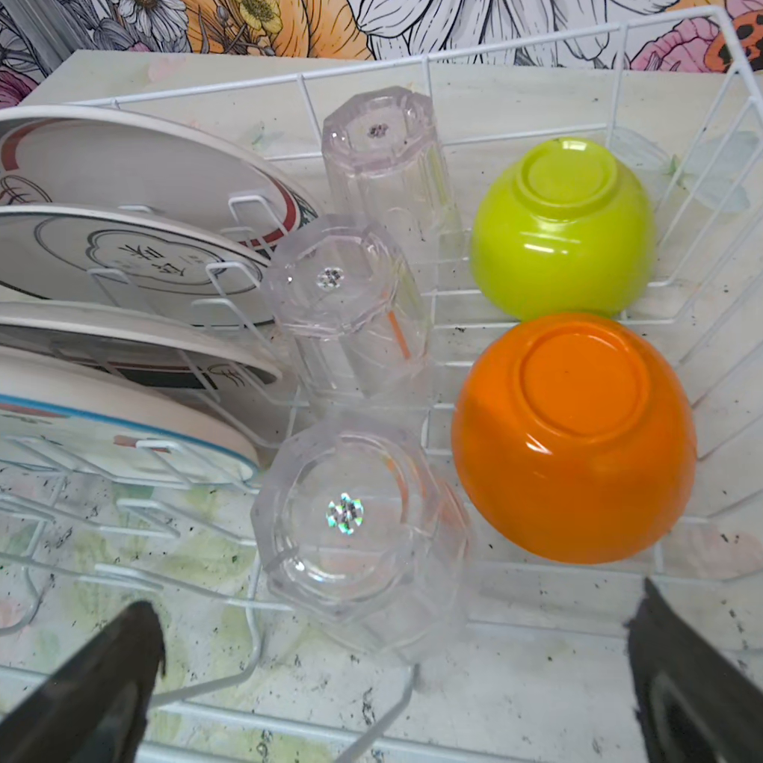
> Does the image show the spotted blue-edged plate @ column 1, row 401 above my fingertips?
yes
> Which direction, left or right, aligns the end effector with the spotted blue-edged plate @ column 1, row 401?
left
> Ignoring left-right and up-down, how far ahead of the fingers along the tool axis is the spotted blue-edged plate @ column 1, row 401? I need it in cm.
6.0 cm
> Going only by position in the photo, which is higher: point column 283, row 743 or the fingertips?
the fingertips
